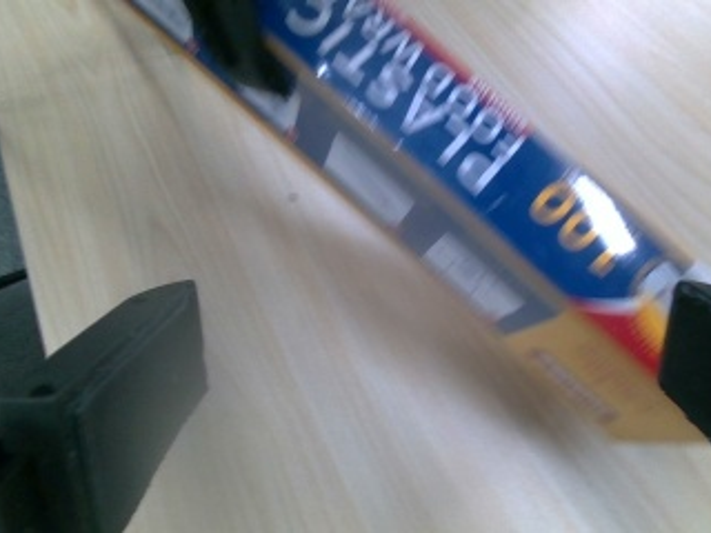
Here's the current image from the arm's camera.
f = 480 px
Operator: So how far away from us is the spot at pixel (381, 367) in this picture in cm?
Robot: 24.0 cm
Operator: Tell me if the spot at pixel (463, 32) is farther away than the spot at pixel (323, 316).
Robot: Yes
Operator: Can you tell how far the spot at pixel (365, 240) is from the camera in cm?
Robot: 27.3 cm
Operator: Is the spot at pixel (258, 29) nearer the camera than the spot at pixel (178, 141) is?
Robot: Yes
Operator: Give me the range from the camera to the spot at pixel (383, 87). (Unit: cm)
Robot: 15.5 cm
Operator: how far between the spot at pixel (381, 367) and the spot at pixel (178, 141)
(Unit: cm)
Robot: 19.6 cm
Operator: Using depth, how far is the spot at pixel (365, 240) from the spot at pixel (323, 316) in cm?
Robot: 5.0 cm
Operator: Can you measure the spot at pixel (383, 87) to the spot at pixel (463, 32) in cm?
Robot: 23.0 cm
